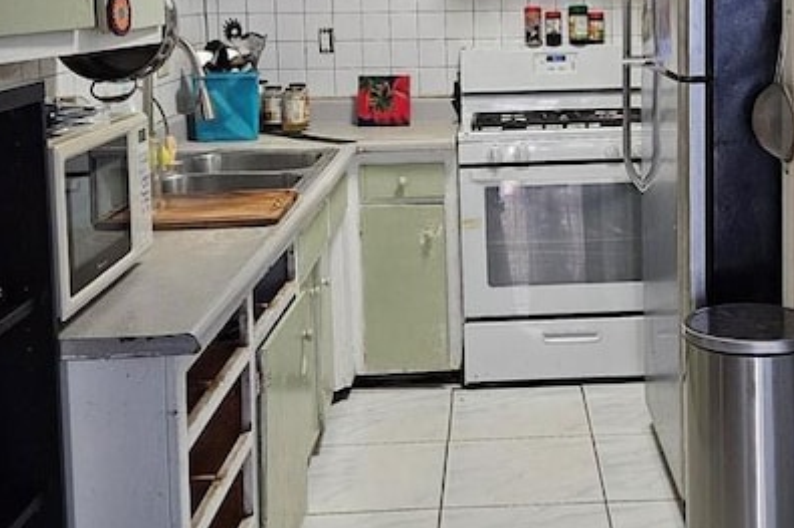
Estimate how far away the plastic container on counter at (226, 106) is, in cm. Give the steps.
Edges: (224, 71), (224, 143)
Physical size ≈ 24.4 cm
Size in pixels = 143 - 71 = 72 px
Focal length ≈ 1110 px
Distance from the camera = focal length * physical size / size in pixels = 1110 * 24.4 / 72 = 376.2 cm
